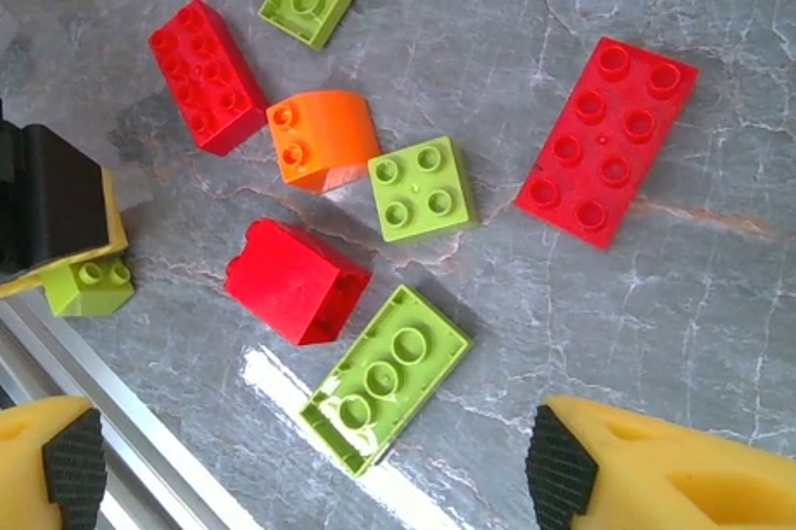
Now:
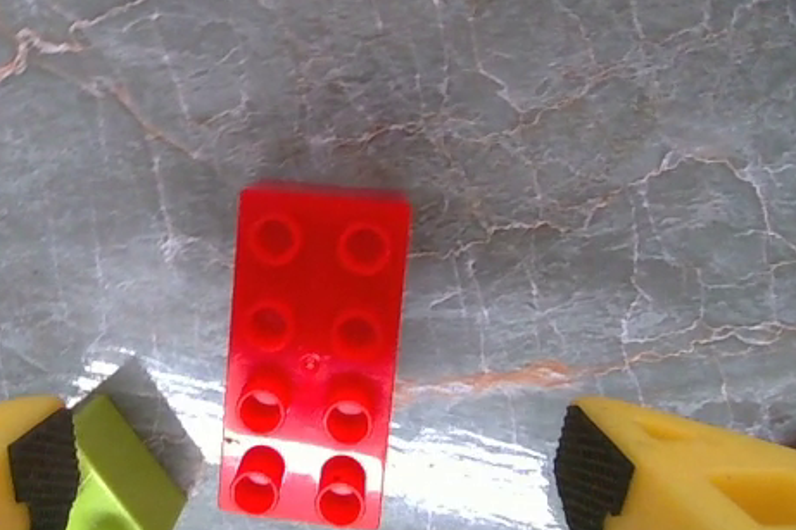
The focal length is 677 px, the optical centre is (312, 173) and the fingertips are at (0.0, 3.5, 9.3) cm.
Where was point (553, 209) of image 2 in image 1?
[793, 123]
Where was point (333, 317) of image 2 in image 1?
[629, 112]
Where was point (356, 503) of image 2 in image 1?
[599, 223]
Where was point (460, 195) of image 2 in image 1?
[730, 98]
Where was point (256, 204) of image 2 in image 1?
[608, 44]
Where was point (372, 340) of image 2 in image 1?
[647, 129]
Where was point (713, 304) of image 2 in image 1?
out of view
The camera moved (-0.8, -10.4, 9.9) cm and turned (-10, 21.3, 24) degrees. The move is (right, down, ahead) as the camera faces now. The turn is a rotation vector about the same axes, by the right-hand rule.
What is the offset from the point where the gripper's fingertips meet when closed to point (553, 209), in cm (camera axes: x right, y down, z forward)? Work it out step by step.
Same point in image 1: (793, 123)
Lens distortion: small
Without the rotation = (793, 123) rotated by (10, -21.3, -24) degrees = (426, -103)
Parallax in y = -103 - 209 = -312 px
Pixels from centre = -103 - 173 = -276 px
Depth = (focal length * move down - pixels from centre * move ahead) / parallax = (677 * (-10.4) - (-276) * 9.9) / (-312) = (-7040.8 - (-2732.4)) / (-312) = -4308.4 / (-312) = 13.8 cm
Right of the camera = (x - centre x) * depth / focal length = (553 - 312) * 13.8 / 677 = 4.9 cm
Down from the camera = (y - centre y) * depth / focal length = (209 - 173) * 13.8 / 677 = 0.7 cm
From the fingertips = (right, down, depth) - fingertips = (4.9, 0.7, 13.8) - (0.0, 3.5, 9.3) = (4.9, -2.8, 4.5) cm
Would closing now pinch that exact spot? no
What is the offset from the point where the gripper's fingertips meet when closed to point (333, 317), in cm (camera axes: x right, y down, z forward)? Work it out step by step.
Same point in image 1: (629, 112)
Lens distortion: small
Without the rotation = (629, 112) rotated by (10, -21.3, -24) degrees = (298, -67)
Parallax in y = -67 - 317 = -384 px
Pixels from centre = -67 - 173 = -240 px
Depth = (focal length * move down - pixels from centre * move ahead) / parallax = (677 * (-10.4) - (-240) * 9.9) / (-384) = (-7040.8 - (-2376)) / (-384) = -4664.8 / (-384) = 12.1 cm
Right of the camera = (x - centre x) * depth / focal length = (333 - 312) * 12.1 / 677 = 0.4 cm
Down from the camera = (y - centre y) * depth / focal length = (317 - 173) * 12.1 / 677 = 2.6 cm
From the fingertips = (right, down, depth) - fingertips = (0.4, 2.6, 12.1) - (0.0, 3.5, 9.3) = (0.4, -0.9, 2.8) cm
Would closing now pinch that exact spot? no
